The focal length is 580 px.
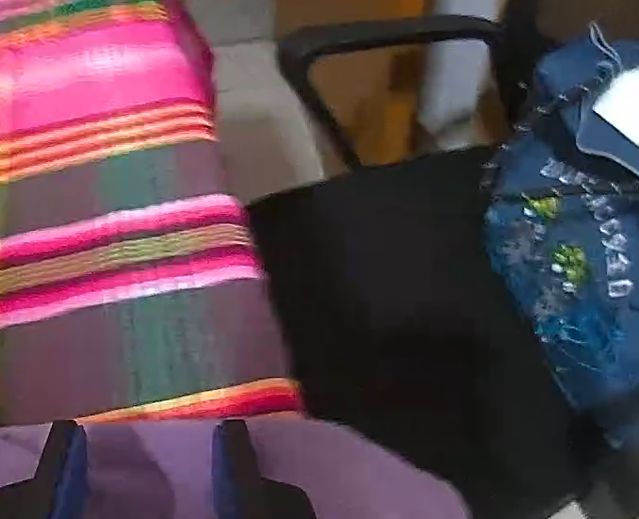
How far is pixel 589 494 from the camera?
1.501ft

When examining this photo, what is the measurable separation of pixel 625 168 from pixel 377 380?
0.910ft

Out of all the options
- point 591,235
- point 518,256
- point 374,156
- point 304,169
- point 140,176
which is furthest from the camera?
point 304,169

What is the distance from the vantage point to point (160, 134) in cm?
22.3

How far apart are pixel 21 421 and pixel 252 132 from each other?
1.387 metres

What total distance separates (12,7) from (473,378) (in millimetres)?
477

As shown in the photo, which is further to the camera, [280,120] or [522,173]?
[280,120]

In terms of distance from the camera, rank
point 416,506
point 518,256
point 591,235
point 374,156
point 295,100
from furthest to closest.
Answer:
point 295,100, point 374,156, point 518,256, point 591,235, point 416,506

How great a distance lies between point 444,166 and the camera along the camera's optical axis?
2.303ft

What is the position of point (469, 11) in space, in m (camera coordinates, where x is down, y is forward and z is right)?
(-0.468, 1.031, 0.314)

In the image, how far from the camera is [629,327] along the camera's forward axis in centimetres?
40.8

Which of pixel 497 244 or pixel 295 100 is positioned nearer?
pixel 497 244

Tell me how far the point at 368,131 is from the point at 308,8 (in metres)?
0.501

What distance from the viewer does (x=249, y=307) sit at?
6.57 inches

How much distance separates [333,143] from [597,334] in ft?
1.261

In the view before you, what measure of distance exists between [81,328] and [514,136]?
1.651ft

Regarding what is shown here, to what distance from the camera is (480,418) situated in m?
0.485

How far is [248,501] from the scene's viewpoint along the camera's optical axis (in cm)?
8.7

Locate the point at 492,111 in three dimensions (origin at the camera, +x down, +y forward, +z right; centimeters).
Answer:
(-25.3, 96.9, 31.3)

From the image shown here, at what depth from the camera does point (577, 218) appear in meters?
0.472

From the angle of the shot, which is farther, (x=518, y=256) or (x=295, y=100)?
(x=295, y=100)

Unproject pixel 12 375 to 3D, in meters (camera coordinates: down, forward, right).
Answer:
(0.032, 0.142, -0.083)

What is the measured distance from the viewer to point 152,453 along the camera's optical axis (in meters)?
0.123
